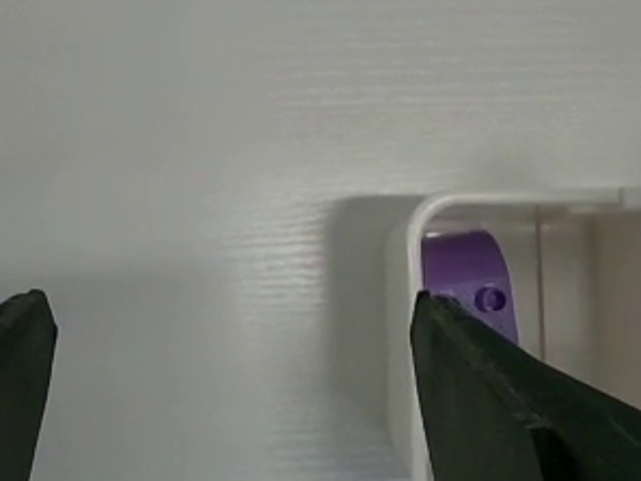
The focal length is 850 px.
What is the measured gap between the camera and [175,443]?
0.29 m

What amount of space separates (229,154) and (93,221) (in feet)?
0.17

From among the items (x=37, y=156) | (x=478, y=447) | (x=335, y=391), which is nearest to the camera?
(x=478, y=447)

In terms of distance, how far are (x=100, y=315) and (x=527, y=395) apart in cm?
21.1

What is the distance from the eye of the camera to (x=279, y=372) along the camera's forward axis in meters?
0.30

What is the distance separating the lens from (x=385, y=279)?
1.001 ft

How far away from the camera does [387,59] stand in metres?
0.31

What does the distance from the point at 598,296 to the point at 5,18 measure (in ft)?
0.77

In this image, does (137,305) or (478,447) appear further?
(137,305)

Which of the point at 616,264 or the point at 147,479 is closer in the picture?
the point at 147,479

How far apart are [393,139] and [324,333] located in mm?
74

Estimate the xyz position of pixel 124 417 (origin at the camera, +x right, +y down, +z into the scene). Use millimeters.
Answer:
(-67, 60, 287)

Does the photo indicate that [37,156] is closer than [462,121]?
Yes

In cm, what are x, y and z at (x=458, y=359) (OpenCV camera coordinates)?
(1.9, 1.6, 11.8)

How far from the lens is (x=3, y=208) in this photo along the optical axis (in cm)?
27.9

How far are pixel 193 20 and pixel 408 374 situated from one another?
141 millimetres

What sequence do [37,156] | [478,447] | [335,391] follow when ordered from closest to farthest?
[478,447], [37,156], [335,391]

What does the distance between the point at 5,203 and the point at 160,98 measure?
0.06 meters

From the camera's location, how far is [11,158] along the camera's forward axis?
0.28 meters

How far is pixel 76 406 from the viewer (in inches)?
11.16

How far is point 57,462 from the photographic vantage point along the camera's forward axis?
0.926 feet

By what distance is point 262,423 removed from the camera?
0.972 feet

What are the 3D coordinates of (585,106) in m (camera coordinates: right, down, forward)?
(0.099, -0.050, 0.321)
